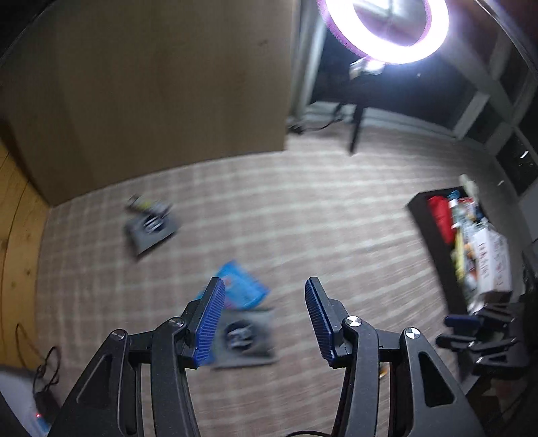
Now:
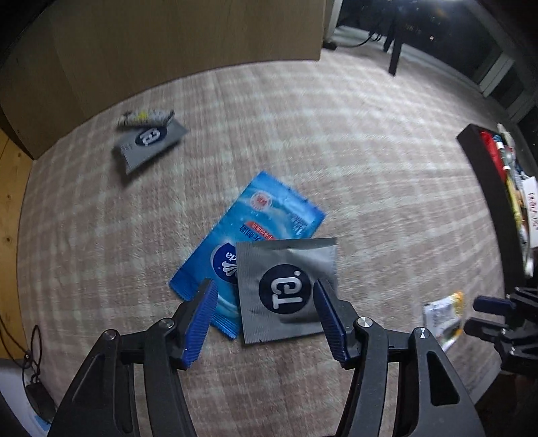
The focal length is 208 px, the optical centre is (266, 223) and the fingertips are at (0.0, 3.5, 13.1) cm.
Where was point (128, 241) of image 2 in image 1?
[141, 298]
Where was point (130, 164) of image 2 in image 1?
[139, 246]
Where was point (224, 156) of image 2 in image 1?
[207, 246]
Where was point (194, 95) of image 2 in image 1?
[185, 189]
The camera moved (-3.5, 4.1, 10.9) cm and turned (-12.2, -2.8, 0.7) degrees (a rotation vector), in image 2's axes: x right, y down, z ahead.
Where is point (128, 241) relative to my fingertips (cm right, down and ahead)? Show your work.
Match in image 1: (141, 298)
Lens distortion: too large to triangulate
Depth ≈ 18.1 cm
Right of the camera ≈ -14.4 cm
Down from the camera ≈ 1.9 cm
Offset = (right, down, depth) - fingertips = (-14.4, 1.9, 18.1) - (0.0, 3.5, 13.1) = (-14.4, -1.6, 5.0) cm
Between the fingers? no
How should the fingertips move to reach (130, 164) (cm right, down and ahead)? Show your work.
Match in image 1: (139, 246)
Lens distortion: too large to triangulate
Depth ≈ 19.7 cm
Right of the camera ≈ -15.9 cm
Down from the camera ≈ -6.9 cm
Offset = (right, down, depth) - fingertips = (-15.9, -6.9, 19.7) - (0.0, 3.5, 13.1) = (-15.9, -10.4, 6.6) cm
Between the fingers? no
